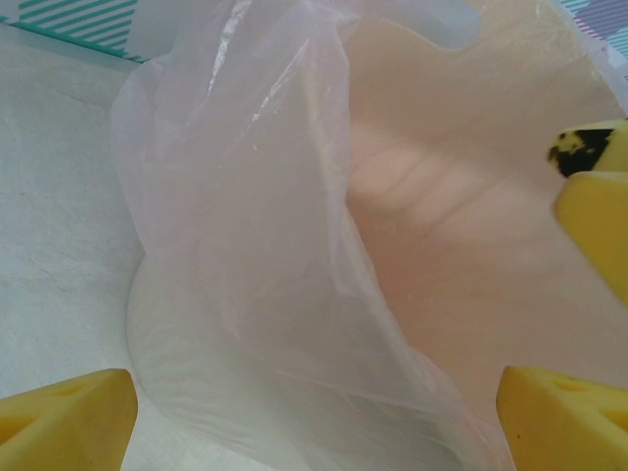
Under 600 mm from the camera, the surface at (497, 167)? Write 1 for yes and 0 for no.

1

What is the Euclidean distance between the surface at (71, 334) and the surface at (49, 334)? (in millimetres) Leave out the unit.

14

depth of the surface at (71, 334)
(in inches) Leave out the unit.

11.6

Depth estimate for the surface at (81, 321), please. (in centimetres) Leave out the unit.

30.0

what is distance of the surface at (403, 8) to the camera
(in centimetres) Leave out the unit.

21.4

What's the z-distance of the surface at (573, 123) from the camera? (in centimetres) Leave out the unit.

26.0

